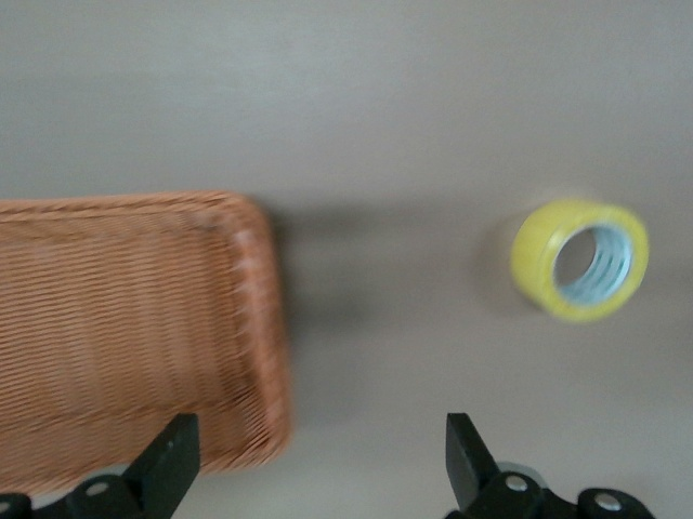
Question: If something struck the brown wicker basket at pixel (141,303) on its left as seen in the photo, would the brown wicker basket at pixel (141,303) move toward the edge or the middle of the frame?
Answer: The middle

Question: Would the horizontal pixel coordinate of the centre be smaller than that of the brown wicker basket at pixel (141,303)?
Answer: No

